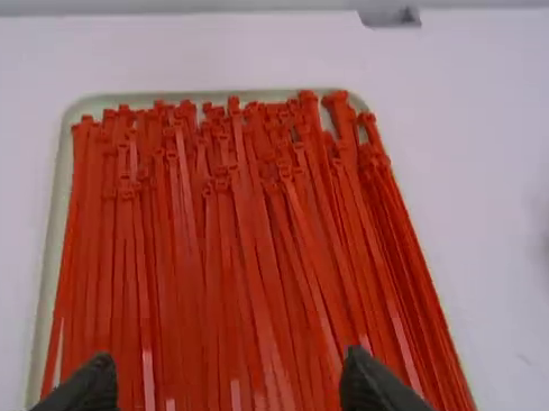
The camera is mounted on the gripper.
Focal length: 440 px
Give me the side offset to the pale green rectangular tray located at (49, 276), measured from the fingertips. Answer in metres. Tell me briefly.
Answer:
Around 0.12 m to the left.
How far in front of the tool tip does the pale green rectangular tray located at (49, 276) sit along the tool axis, ignoring sideways offset in metres? Tell me briefly.
Answer:
I'd say 0.17 m.
